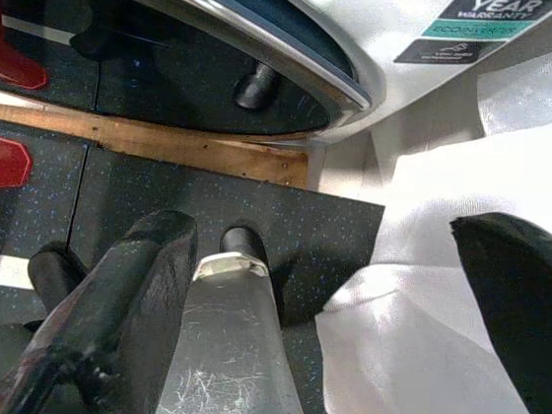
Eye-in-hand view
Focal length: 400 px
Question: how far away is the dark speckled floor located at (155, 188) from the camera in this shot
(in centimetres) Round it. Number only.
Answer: 62

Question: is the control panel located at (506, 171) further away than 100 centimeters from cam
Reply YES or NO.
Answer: Not in this picture.

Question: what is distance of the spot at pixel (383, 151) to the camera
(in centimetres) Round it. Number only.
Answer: 73

